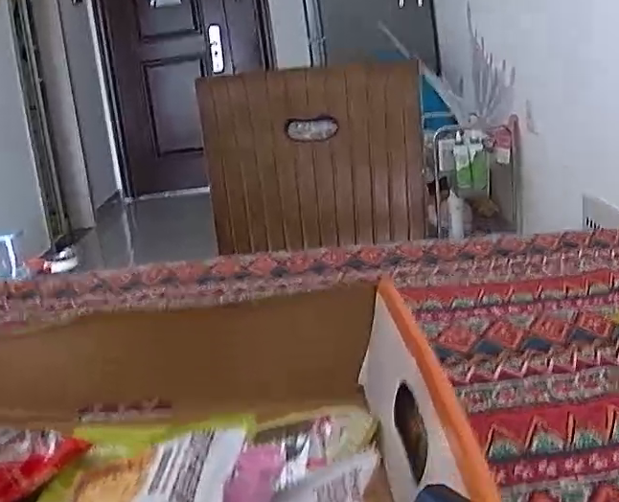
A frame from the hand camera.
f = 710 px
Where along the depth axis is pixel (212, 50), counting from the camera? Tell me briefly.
From the viewpoint of this photo, pixel (212, 50) is 182.6 in away.
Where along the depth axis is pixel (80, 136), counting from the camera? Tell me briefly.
From the viewpoint of this photo, pixel (80, 136) is 153.5 in away.
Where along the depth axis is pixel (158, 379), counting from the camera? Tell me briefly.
From the viewpoint of this photo, pixel (158, 379) is 16.2 in away.
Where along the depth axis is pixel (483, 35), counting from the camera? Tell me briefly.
From the viewpoint of this photo, pixel (483, 35) is 89.4 in away.
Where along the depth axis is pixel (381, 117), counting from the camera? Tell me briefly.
From the viewpoint of this photo, pixel (381, 117) is 47.7 in away.
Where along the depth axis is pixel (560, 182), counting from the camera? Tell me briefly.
From the viewpoint of this photo, pixel (560, 182) is 67.7 in away.
